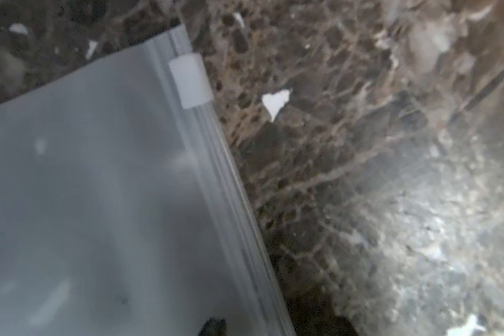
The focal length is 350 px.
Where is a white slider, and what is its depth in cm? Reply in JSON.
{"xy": [190, 82], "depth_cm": 9.3}
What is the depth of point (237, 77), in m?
0.092
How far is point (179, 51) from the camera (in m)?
0.092
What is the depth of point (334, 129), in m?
0.092
